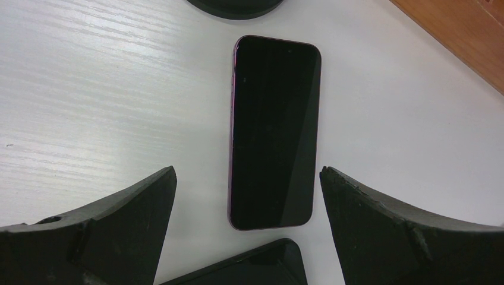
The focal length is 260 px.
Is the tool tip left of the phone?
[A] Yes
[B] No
A
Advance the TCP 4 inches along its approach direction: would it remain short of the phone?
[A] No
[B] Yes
A
